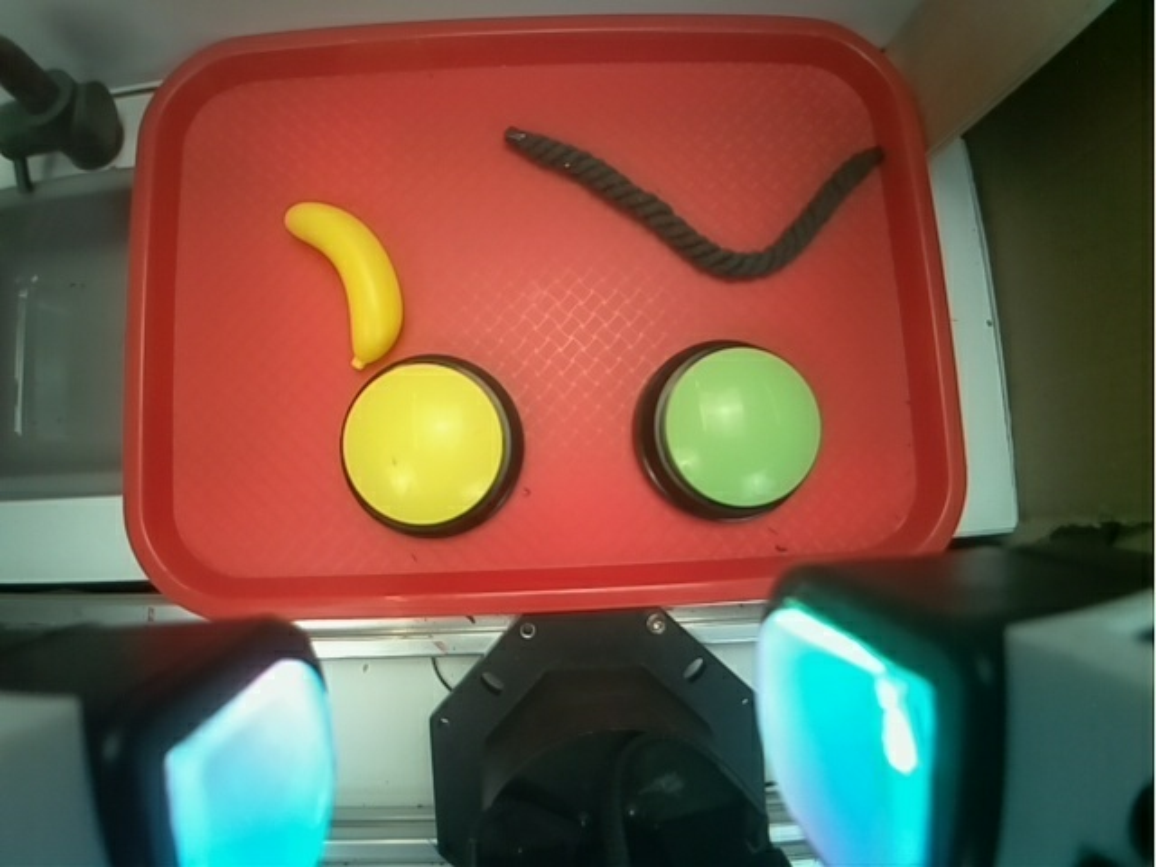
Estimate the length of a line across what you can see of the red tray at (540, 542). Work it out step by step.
Real span ≈ 41.5 cm
Edges: (129, 331), (943, 299)
Apparent span = √((943 - 129)² + (331 - 299)²) = 815 px
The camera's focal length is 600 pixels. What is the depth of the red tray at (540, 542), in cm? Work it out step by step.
Distance from the camera = focal length × real span / apparent span = 600 × 41.5 / 815 = 30.6 cm
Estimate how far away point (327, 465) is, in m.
0.295
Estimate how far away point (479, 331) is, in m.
0.302
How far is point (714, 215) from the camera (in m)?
0.311
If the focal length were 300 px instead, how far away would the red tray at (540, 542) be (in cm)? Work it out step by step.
Distance from the camera = focal length × real span / apparent span = 300 × 41.5 / 815 = 15.3 cm
